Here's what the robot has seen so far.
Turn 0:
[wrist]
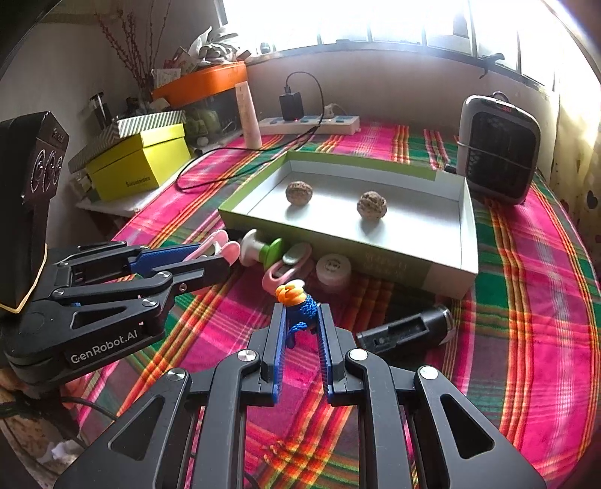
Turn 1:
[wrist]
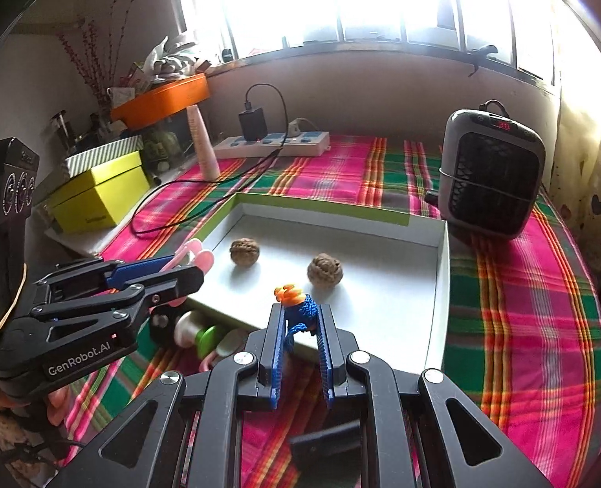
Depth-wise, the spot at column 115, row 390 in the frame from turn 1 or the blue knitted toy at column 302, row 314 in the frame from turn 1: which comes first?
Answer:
The blue knitted toy at column 302, row 314 in the frame from turn 1.
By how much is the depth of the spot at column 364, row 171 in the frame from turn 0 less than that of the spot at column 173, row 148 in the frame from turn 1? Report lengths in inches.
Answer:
9.4 in.
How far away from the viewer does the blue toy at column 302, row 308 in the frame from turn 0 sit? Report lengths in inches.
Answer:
About 4.5 in.
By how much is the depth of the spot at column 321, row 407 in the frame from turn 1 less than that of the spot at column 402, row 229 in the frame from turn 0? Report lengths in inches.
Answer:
3.0 in.
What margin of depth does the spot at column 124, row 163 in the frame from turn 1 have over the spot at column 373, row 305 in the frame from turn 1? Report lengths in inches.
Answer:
About 7.6 in.
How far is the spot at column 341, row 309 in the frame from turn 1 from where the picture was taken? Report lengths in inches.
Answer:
About 7.5 in.
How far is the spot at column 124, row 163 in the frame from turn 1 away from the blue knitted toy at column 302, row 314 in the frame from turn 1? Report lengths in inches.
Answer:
About 19.6 in.
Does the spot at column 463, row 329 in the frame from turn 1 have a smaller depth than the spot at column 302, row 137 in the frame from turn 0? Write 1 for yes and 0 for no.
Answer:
1
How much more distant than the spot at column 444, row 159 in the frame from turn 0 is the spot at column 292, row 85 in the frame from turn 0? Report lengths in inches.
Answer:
About 8.7 in.
